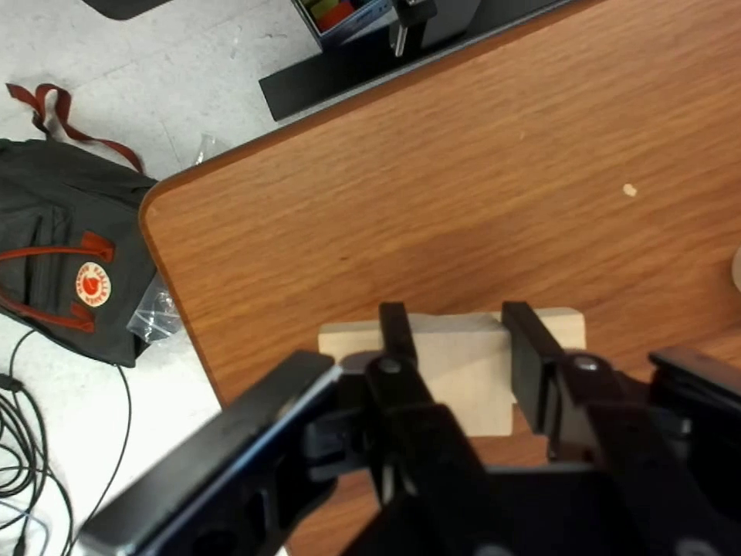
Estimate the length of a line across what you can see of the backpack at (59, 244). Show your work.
Actual size ~ 29.4 cm
Opposite edges: (48, 338), (72, 146)
Apparent size = sqrt((72 - 48)**2 + (338 - 146)**2) = 193 px
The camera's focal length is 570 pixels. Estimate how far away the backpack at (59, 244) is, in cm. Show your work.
Distance from the camera = focal length * actual size / apparent size = 570 * 29.4 / 193 = 86.8 cm
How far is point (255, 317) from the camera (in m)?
0.24
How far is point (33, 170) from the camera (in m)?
0.81
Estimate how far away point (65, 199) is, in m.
0.80
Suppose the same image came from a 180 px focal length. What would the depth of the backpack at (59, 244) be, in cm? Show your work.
Distance from the camera = focal length * actual size / apparent size = 180 * 29.4 / 193 = 27.4 cm
